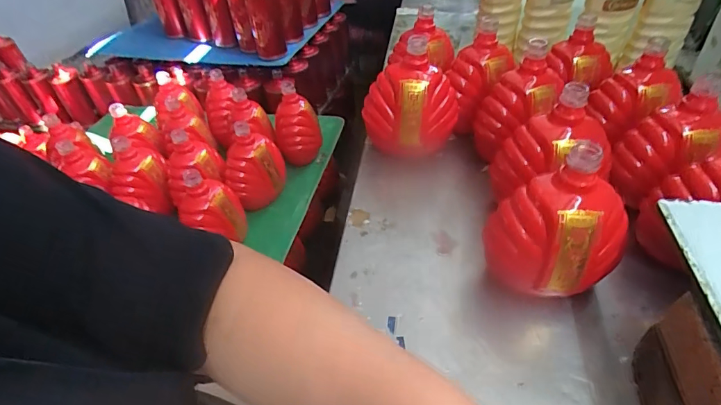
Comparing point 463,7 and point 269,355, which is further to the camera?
point 463,7

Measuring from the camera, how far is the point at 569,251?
39.0 cm

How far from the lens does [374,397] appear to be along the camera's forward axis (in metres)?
0.20

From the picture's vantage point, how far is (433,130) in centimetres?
61.9

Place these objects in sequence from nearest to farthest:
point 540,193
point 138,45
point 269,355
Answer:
1. point 269,355
2. point 540,193
3. point 138,45

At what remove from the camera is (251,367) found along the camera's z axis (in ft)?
0.85

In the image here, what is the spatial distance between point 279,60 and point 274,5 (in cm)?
16.5

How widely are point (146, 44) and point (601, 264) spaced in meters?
1.33

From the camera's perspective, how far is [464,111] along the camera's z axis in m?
0.66

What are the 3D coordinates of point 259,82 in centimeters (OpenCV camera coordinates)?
(-27.3, -32.5, 114.0)

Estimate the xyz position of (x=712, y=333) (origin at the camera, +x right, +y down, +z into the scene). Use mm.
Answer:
(242, 90, 290)

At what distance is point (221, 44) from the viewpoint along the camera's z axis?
1188 millimetres

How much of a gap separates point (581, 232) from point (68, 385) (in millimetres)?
383

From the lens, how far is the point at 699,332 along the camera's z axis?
301 mm

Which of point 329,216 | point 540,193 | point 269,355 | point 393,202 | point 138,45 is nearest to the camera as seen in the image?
point 269,355

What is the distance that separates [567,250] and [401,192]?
0.25m

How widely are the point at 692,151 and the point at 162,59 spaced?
47.71 inches

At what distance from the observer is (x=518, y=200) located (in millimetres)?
416

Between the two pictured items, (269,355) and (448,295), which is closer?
(269,355)

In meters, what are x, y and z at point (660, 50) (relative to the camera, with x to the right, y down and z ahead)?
(0.373, -0.190, 0.526)

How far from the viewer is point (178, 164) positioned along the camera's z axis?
773 millimetres

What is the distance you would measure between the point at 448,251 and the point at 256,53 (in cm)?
87.6

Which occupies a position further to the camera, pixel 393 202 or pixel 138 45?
pixel 138 45
